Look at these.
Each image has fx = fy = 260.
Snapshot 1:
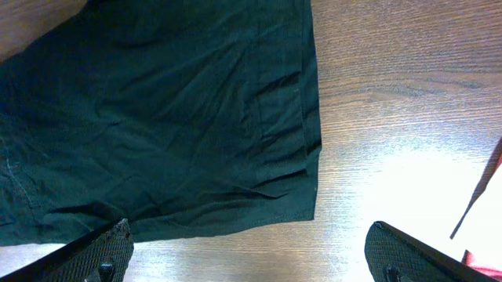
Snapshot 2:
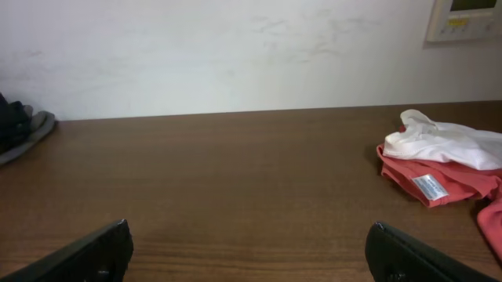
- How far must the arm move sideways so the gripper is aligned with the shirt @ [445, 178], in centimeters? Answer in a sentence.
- I need to move sideways to line up with the shirt @ [445, 178], and the move is 25.9 cm to the right.
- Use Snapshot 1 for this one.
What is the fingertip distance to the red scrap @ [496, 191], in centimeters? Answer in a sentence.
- From the end effector fingertips to the red scrap @ [496, 191] it is 29.7 cm.
